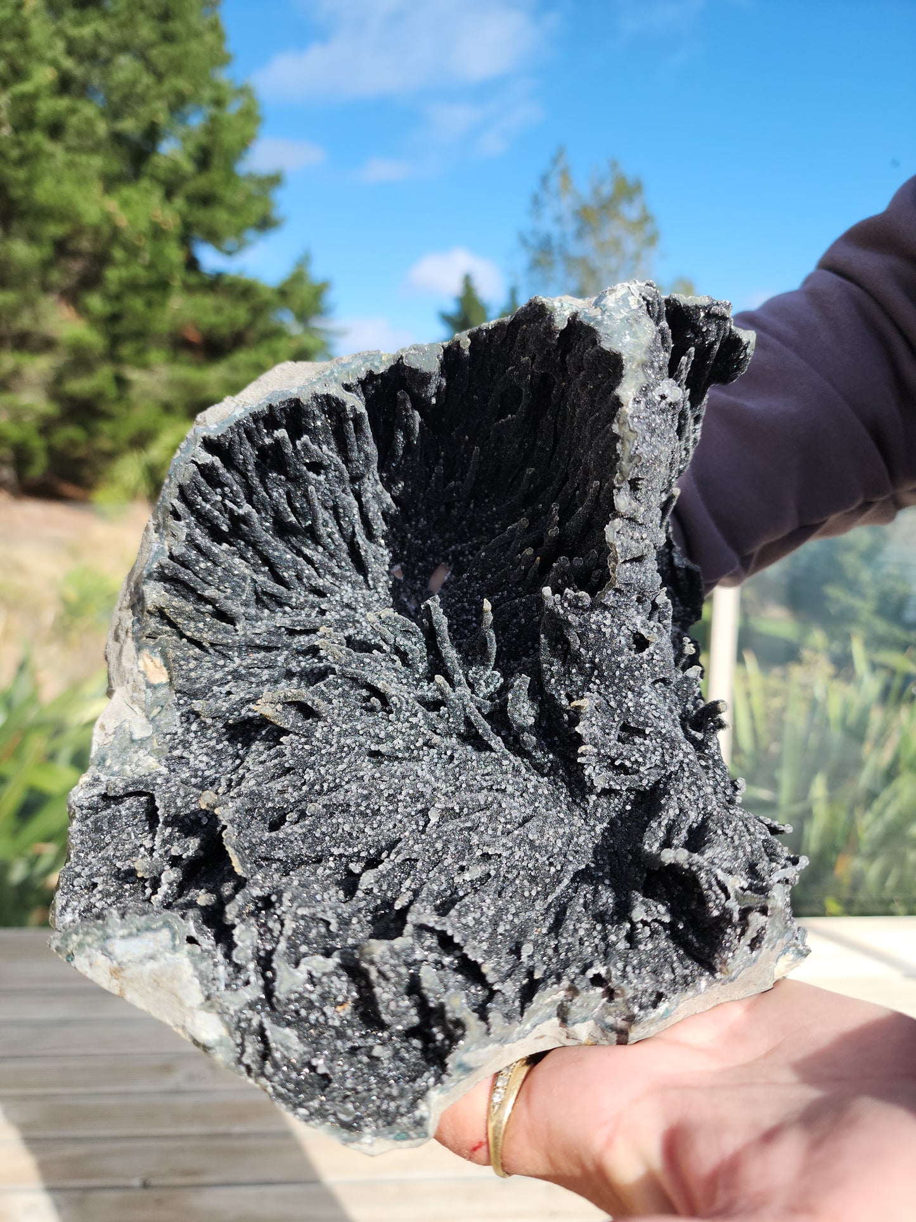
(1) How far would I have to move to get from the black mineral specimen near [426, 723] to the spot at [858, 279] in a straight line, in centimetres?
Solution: Just about 16.9cm.
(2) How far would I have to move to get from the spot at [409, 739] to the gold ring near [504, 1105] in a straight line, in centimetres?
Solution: Just about 7.3cm.
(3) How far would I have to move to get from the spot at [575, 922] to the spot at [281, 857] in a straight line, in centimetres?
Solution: Just about 5.7cm.
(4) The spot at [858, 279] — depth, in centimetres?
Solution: Close to 28.7cm.
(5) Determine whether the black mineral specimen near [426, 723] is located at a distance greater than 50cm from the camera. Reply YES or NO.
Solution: NO
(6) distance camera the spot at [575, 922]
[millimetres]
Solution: The camera is 198mm from the spot at [575, 922].
